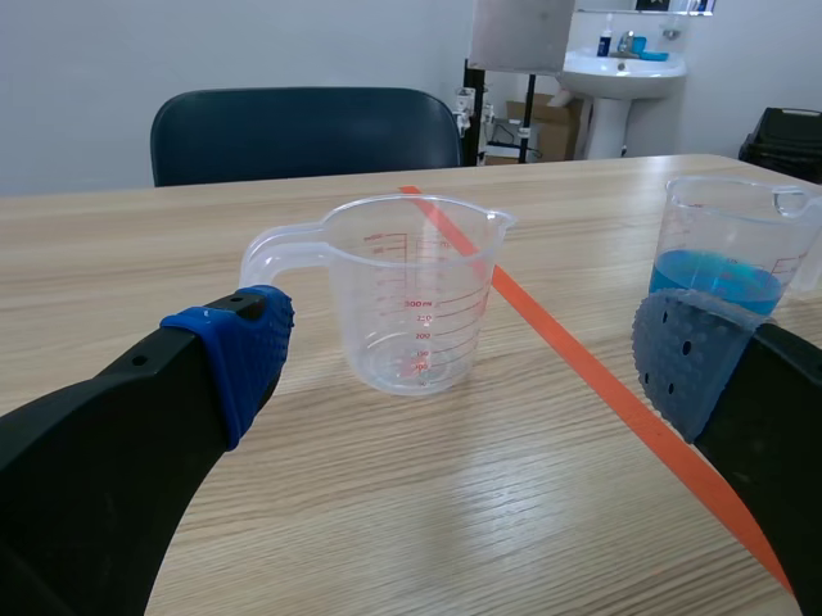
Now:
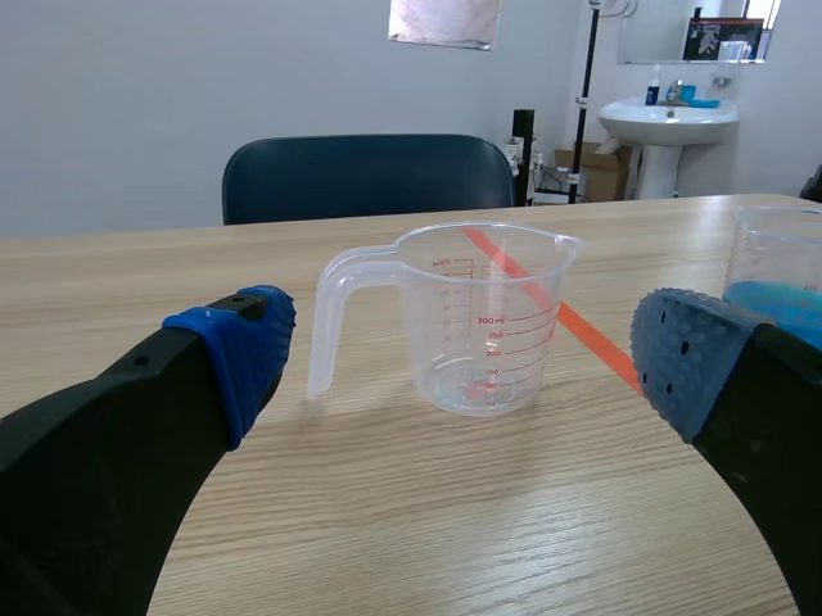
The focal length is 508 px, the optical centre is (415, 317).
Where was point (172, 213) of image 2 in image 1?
[102, 168]
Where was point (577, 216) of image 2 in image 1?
[522, 177]
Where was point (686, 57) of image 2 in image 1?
[638, 6]
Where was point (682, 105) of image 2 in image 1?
[633, 58]
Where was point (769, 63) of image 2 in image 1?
[717, 16]
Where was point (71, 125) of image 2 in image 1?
out of view
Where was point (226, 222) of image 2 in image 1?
[157, 183]
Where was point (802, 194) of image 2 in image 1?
[740, 153]
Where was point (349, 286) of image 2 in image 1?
[275, 266]
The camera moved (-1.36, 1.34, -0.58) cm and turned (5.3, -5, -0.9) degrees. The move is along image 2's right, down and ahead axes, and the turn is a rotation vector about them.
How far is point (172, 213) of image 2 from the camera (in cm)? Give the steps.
Same point in image 1: (102, 168)
Lens distortion: small
Corrected for the turn = (102, 168) rotated by (-5.3, 5, 0.9) degrees = (168, 219)
Shift in y = 219 − 213 = 6 px, too small to triangulate
Depth ≈ 152.0 cm
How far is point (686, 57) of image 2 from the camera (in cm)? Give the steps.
Same point in image 1: (638, 6)
Lens distortion: small
Corrected for the turn = (638, 6) rotated by (-5.3, 5, 0.9) degrees = (685, 60)
Shift in y = 60 − 57 = 3 px, too small to triangulate
Depth ≈ 224.6 cm
